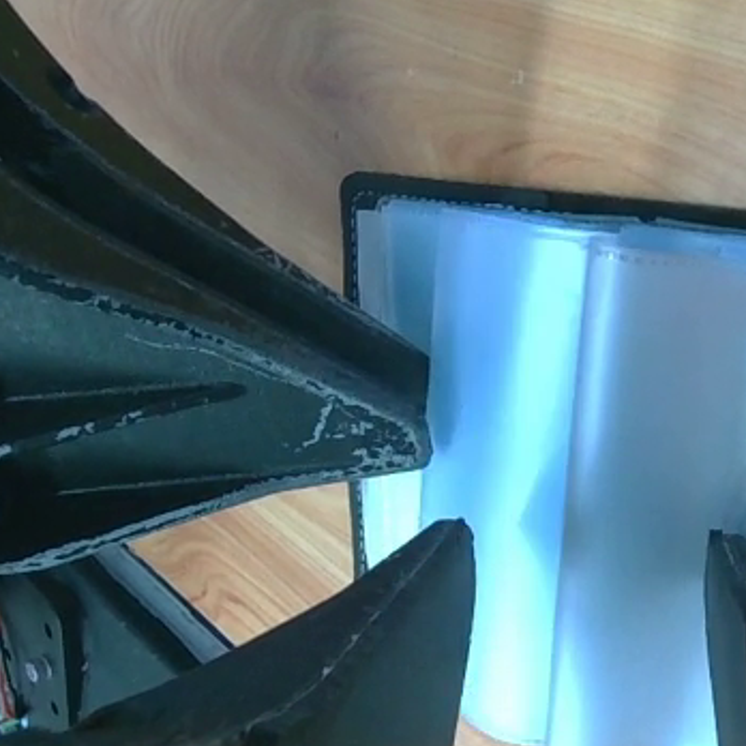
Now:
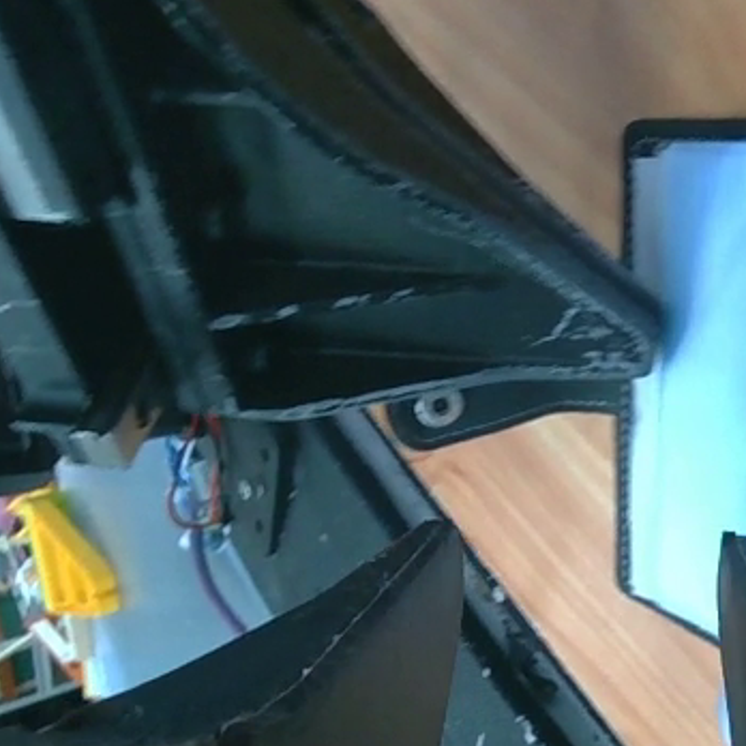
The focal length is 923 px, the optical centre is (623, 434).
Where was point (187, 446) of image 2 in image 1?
out of view
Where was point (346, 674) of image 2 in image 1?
on the gripper
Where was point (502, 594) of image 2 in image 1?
hidden
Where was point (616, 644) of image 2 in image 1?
hidden
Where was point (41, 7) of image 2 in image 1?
out of view
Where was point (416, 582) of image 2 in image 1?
on the gripper
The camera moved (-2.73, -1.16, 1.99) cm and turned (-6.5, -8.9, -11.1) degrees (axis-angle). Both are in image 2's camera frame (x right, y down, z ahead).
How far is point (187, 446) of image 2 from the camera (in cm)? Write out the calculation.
In image 1: out of view, so can't triangulate
Depth ≈ 43.8 cm
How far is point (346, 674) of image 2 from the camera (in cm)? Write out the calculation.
In image 1: it moves with the camera, so can't triangulate
Depth ≈ 9.1 cm
